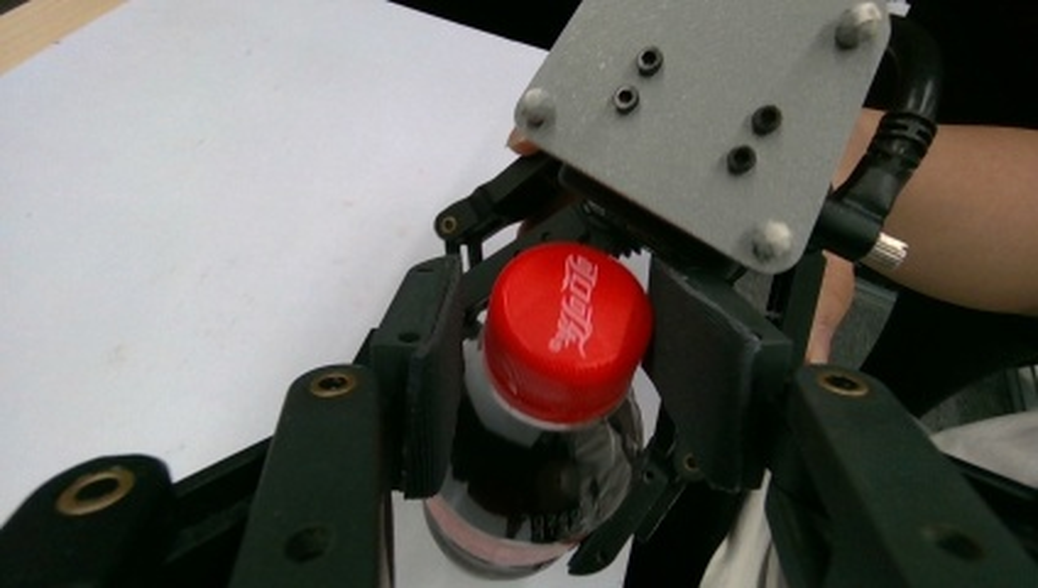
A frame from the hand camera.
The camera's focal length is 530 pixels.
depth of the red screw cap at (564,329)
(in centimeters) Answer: 9.2 centimeters
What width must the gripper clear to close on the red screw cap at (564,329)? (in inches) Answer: 1.1 inches
